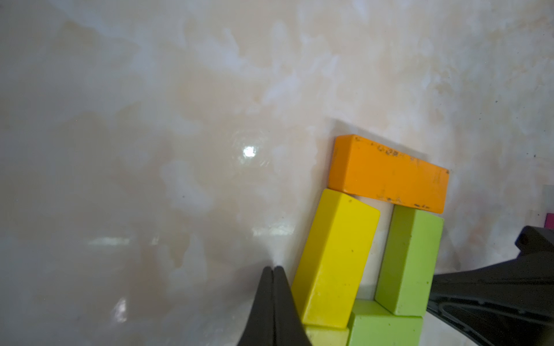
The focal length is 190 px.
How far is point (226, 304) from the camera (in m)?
0.09
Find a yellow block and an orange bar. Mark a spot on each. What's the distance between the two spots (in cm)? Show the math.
Yellow block: pixel (327, 278), depth ≈ 9.3 cm
Orange bar: pixel (376, 172), depth ≈ 10.3 cm
Gap across the image ≈ 5.5 cm
Depth gap = 10.3 − 9.3 = 1.0 cm
Total distance = √(gap across the image² + depth gap²) = √(5.5² + 1.0²) = 5.6 cm
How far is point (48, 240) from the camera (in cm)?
6.6
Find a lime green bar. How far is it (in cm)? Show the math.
Pixel: (404, 281)
Opposite edges: (383, 257), (434, 268)
Size in the image = √((434 − 383)² + (268 − 257)²) = 52 px
Physical size ≈ 3.2 cm
Distance from the camera = focal length × physical size / size in the image = 190 × 3.2 / 52 = 11.7 cm
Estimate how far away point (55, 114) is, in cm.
6.6
